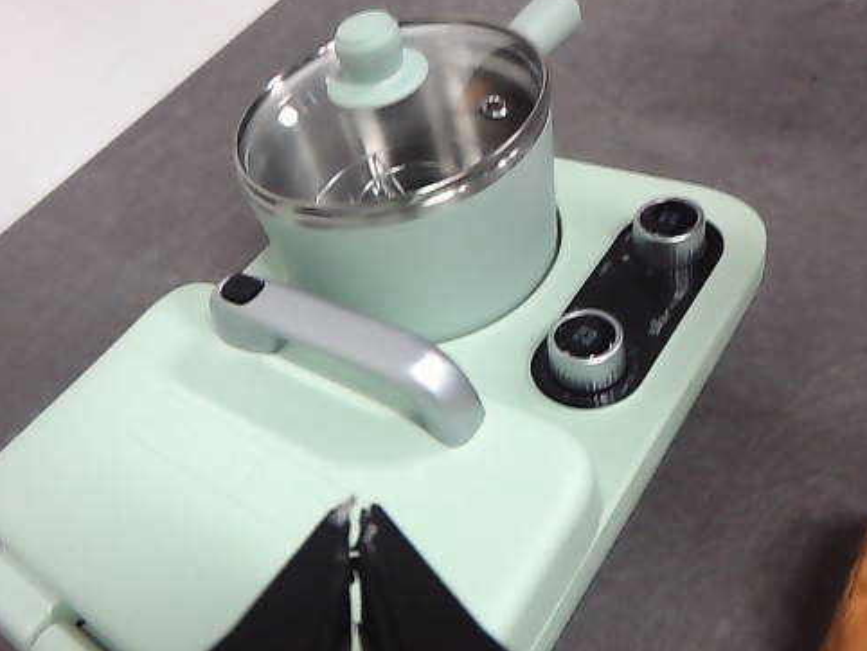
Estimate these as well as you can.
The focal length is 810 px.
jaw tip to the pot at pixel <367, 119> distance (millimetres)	299
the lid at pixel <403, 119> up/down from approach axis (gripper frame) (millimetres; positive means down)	-32
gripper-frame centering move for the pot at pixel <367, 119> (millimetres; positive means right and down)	(5, -32)
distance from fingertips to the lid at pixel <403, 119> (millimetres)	302
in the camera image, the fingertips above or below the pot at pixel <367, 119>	below
